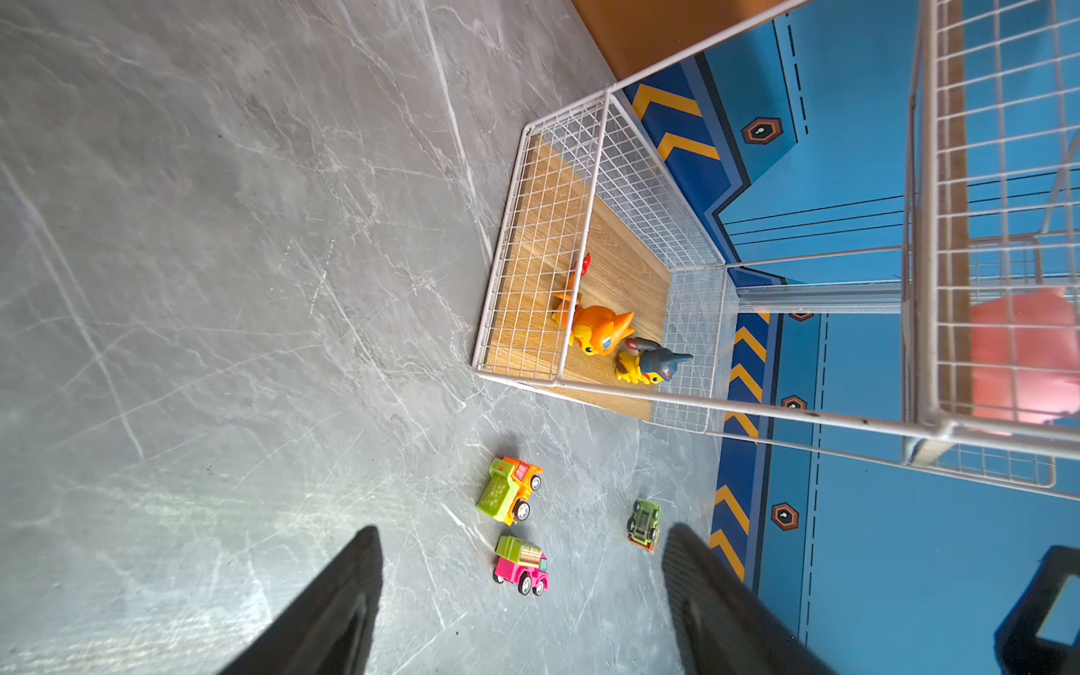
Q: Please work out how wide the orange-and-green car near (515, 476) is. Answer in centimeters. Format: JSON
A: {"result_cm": 3.3}
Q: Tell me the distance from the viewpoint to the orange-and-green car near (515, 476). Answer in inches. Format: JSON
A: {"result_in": 11.5}
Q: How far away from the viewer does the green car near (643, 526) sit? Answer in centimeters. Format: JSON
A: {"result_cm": 47.1}
